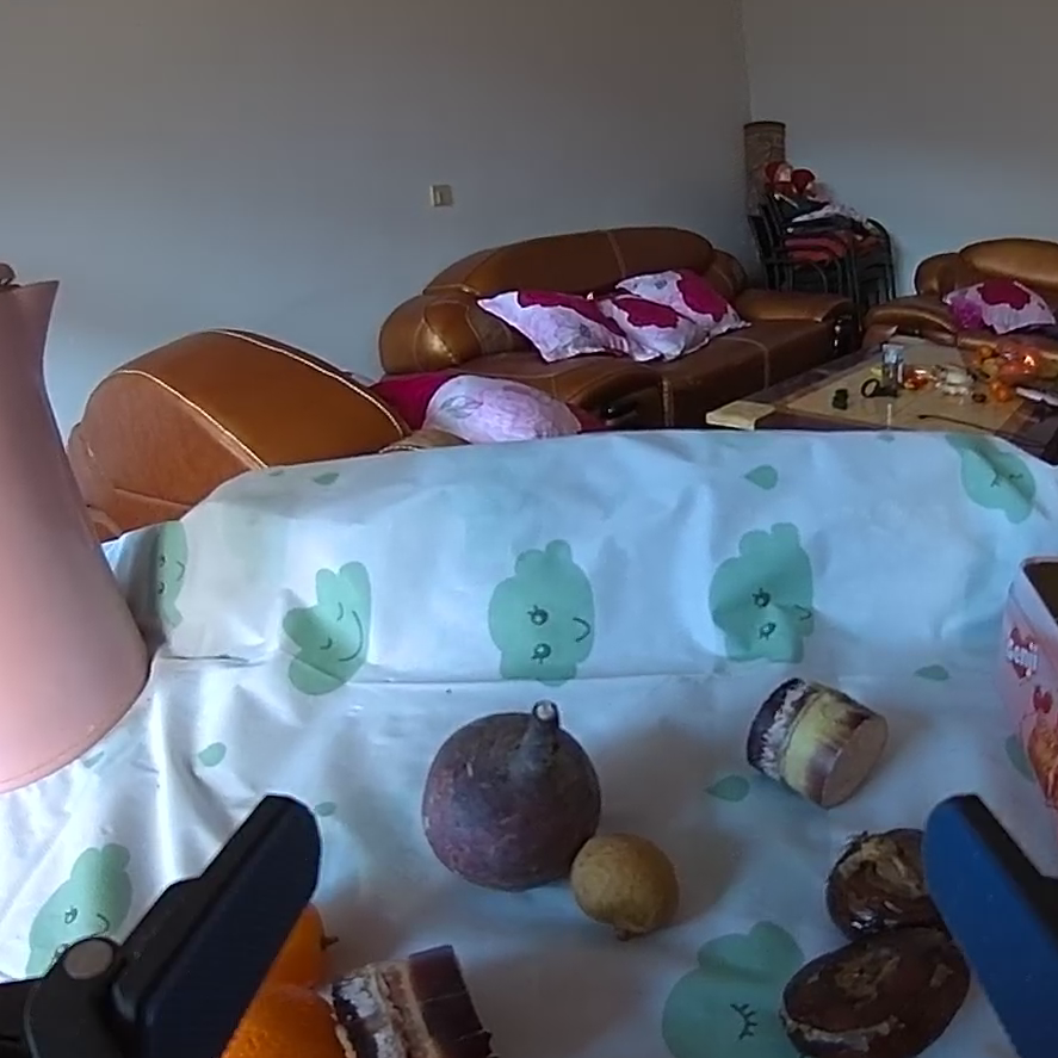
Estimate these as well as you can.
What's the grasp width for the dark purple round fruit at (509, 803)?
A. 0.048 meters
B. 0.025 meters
A.
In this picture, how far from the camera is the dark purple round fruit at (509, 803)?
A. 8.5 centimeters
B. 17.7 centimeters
B.
